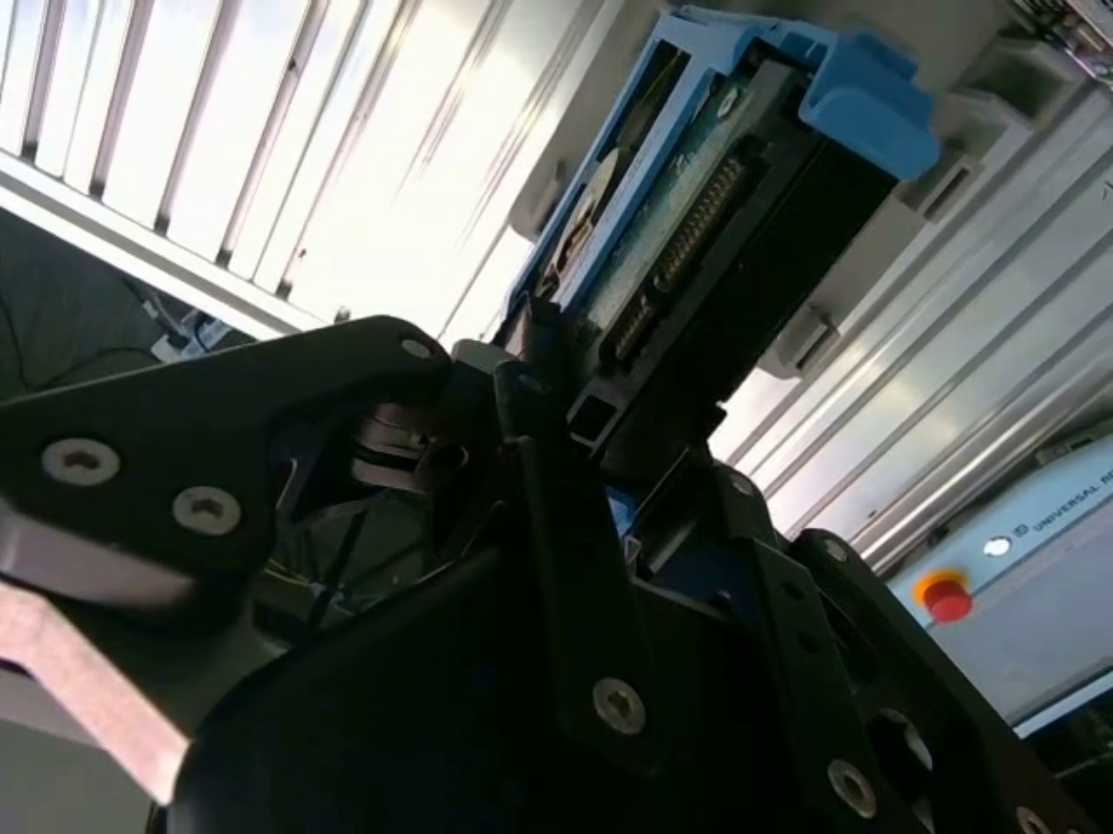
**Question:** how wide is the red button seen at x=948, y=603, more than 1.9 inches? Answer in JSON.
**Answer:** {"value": false}

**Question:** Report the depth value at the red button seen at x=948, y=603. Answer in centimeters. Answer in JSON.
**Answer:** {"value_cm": 47.2}

